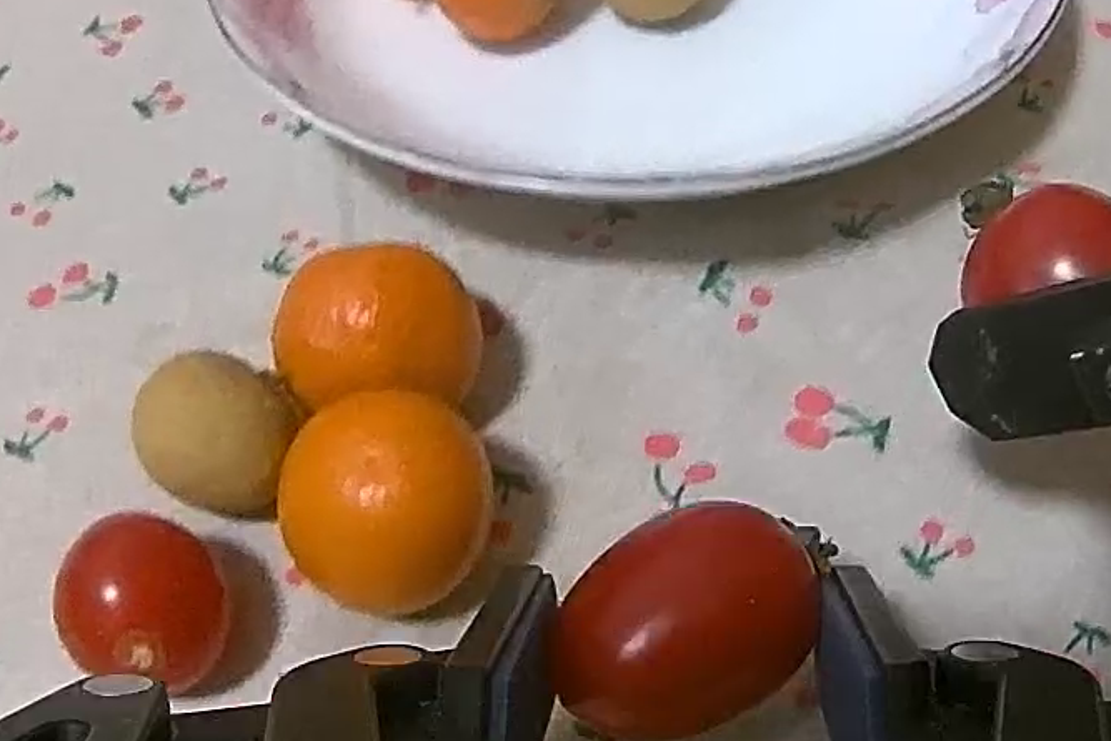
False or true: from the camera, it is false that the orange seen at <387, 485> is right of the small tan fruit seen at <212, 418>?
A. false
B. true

A.

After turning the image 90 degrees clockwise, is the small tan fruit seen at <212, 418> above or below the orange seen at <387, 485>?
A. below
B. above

B.

